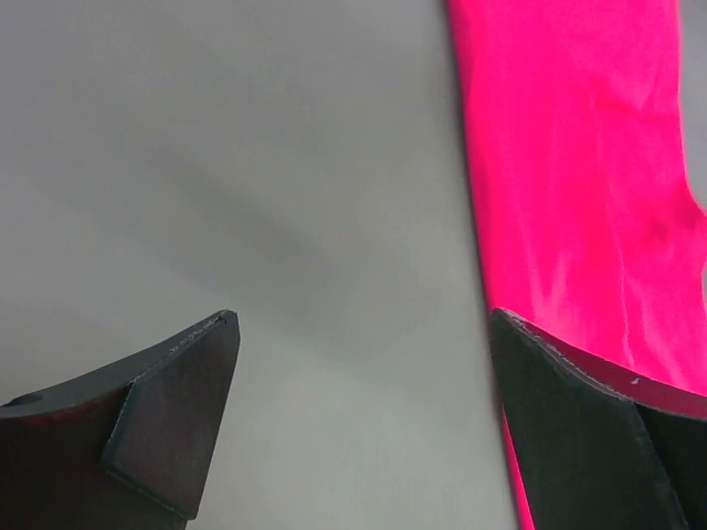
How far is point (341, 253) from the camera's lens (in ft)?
0.894

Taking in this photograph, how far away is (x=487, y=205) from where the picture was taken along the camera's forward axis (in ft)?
0.978

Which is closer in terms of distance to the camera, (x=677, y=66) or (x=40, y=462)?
(x=40, y=462)

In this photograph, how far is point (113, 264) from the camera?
0.234m

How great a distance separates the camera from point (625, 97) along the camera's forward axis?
34.4cm

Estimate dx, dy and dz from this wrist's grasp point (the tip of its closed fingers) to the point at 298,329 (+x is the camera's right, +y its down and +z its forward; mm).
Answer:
(-38, 20, 114)

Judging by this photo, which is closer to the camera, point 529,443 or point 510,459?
point 529,443

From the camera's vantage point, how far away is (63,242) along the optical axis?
0.227 meters

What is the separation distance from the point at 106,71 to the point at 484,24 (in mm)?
248

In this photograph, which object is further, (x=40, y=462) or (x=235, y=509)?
(x=235, y=509)

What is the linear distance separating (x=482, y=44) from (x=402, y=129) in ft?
0.294

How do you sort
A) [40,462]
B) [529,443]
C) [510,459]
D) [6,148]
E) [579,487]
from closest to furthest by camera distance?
[40,462]
[579,487]
[529,443]
[6,148]
[510,459]

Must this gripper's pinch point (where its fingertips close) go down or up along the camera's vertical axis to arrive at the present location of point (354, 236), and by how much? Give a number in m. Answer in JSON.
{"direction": "up", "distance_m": 0.038}

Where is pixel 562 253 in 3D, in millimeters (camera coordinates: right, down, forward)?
(149, -9, 315)

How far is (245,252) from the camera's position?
0.837 ft

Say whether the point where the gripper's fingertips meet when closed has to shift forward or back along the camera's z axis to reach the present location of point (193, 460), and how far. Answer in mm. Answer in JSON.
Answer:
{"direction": "back", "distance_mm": 37}

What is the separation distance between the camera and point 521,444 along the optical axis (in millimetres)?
118

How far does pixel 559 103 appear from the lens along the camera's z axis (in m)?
0.322

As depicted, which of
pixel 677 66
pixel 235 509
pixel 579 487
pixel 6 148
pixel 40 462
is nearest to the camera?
pixel 40 462

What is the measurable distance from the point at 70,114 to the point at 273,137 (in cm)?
10.8

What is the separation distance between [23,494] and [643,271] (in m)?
0.392

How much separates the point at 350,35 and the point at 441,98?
7.4cm

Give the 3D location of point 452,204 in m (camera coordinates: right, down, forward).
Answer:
(0.064, -0.042, 0.297)

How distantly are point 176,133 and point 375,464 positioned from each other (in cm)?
23.6

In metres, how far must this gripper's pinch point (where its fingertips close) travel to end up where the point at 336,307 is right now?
0.123

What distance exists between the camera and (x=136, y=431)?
3.33 inches

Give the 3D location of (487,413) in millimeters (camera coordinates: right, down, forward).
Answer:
(90, 103, 301)
